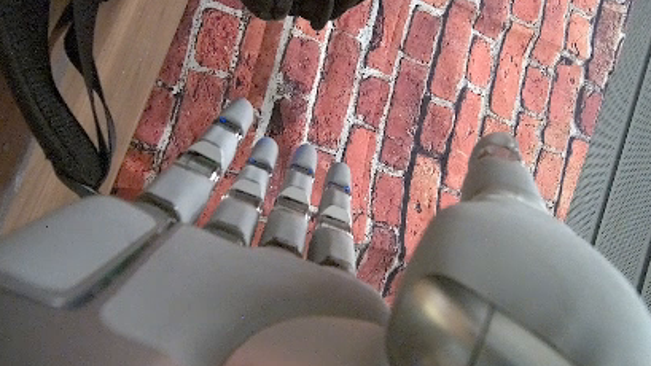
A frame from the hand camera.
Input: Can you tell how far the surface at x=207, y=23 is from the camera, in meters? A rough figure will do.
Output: That's 0.54 m.
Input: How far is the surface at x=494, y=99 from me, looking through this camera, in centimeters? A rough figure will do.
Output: 69 cm or so.
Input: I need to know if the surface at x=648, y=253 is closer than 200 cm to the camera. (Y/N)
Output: Y.
